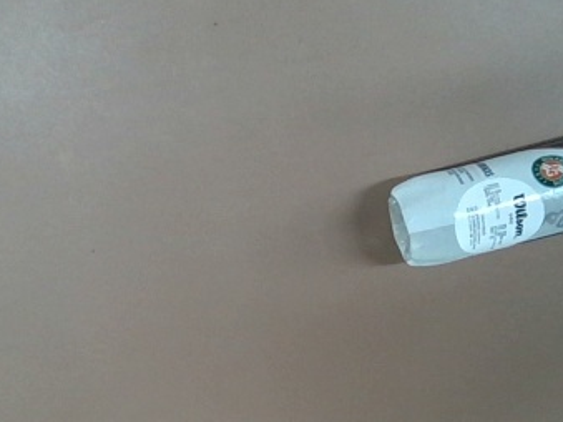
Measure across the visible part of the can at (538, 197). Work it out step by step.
True size ≈ 7.3 cm
Endpoints: (525, 147), (548, 236)
Size in the image = sqrt((548 - 525)^2 + (236 - 147)^2) = 92 px
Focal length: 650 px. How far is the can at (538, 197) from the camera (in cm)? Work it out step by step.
Distance = focal length * true size / size in the image = 650 * 7.3 / 92 = 51.6 cm
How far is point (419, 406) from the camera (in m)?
0.621
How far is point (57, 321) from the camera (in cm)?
59.7
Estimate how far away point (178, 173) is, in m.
0.560
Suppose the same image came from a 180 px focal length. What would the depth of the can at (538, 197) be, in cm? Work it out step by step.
Distance = focal length * true size / size in the image = 180 * 7.3 / 92 = 14.3 cm
